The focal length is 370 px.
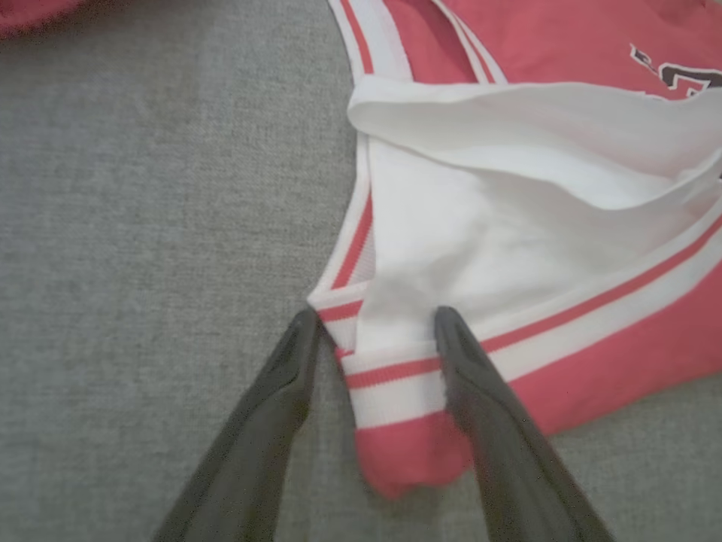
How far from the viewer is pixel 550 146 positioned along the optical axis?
0.119 metres

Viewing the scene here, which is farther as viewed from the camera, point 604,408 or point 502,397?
point 604,408

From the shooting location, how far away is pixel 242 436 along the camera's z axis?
6.7 cm

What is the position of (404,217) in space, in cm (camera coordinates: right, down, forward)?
(1.3, -1.6, 10.9)

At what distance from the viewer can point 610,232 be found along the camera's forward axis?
11.4 centimetres

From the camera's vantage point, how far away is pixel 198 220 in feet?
0.333

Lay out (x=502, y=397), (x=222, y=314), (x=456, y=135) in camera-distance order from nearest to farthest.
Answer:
(x=502, y=397) → (x=222, y=314) → (x=456, y=135)

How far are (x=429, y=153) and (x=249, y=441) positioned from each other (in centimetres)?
9.8

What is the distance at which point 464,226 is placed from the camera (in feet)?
0.362

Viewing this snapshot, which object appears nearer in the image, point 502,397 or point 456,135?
point 502,397

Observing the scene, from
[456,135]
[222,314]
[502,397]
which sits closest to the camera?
[502,397]

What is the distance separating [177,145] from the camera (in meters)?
0.108

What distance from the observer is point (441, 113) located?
0.116 meters

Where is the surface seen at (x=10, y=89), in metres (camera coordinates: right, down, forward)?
(-0.098, -0.051, 0.104)

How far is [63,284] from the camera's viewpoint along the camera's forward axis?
0.090m

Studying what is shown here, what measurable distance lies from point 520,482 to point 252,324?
70 millimetres

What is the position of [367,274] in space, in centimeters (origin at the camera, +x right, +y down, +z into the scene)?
(0.2, 0.1, 10.4)

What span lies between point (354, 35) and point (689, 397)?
0.179 meters

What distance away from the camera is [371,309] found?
99 mm

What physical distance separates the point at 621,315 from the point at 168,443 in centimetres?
13.2

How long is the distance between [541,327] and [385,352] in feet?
0.162

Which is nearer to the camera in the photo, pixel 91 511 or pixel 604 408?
pixel 91 511

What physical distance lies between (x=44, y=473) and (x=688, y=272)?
0.189m
